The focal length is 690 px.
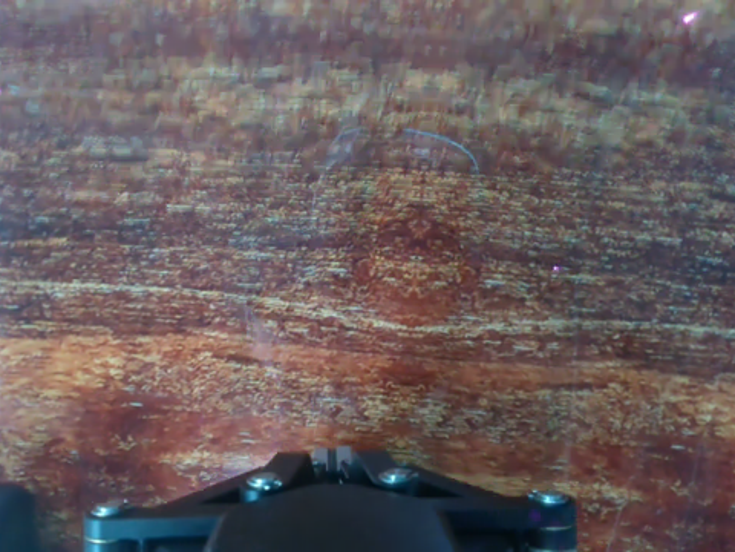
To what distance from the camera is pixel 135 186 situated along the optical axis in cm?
25.0

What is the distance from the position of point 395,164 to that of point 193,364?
0.356ft

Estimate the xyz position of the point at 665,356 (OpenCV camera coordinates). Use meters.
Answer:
(0.111, 0.030, 0.263)

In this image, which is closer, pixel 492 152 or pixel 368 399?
pixel 492 152

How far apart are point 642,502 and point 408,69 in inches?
7.43

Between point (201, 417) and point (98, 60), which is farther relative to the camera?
point (201, 417)

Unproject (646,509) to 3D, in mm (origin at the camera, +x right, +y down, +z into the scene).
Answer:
(109, 91, 277)

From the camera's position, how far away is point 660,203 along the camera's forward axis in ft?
0.822

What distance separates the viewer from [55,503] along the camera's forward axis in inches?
11.03

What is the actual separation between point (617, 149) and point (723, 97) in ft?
0.126

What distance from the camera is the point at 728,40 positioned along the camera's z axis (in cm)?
23.7

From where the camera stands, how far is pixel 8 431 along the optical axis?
273 mm

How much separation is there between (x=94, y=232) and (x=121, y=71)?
5.9cm

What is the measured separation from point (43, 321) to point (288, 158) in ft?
0.371

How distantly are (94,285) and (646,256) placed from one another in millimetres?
205

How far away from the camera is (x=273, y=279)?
25.8cm

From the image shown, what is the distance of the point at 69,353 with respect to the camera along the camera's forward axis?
264mm

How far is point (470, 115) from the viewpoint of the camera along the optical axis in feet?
0.799

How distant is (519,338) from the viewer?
0.262 metres

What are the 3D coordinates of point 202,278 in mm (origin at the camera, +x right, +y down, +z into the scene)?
(-62, 1, 258)
